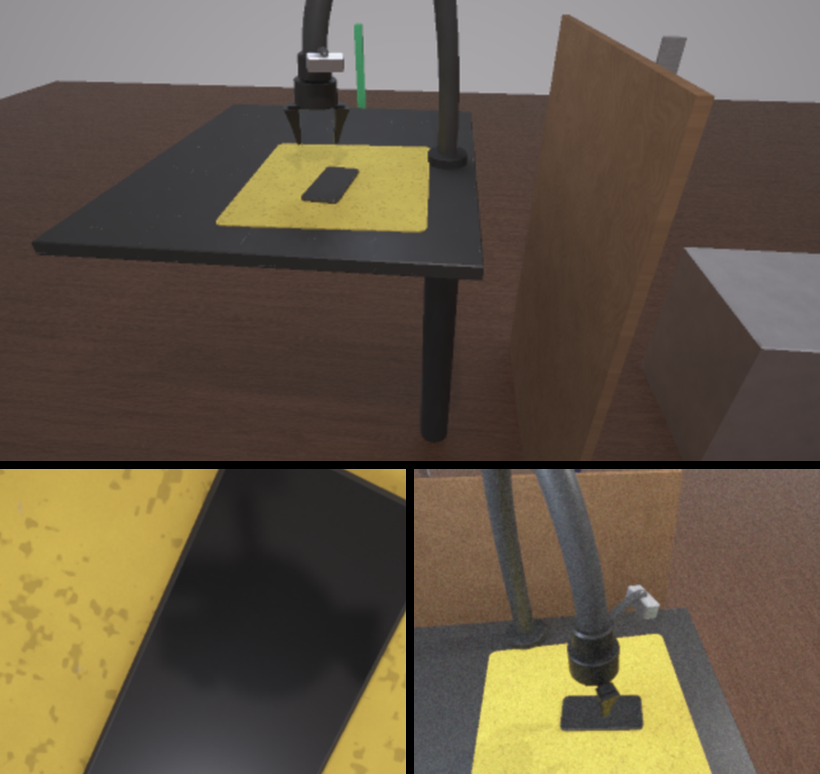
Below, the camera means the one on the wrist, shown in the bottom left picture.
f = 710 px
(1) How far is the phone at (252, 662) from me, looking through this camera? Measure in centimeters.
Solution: about 23.2 cm
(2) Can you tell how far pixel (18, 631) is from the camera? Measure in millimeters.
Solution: about 243 mm
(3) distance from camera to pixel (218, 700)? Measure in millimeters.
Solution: about 236 mm
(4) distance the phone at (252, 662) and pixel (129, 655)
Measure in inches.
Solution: about 1.7 in
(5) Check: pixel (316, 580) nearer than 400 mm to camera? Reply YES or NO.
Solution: YES
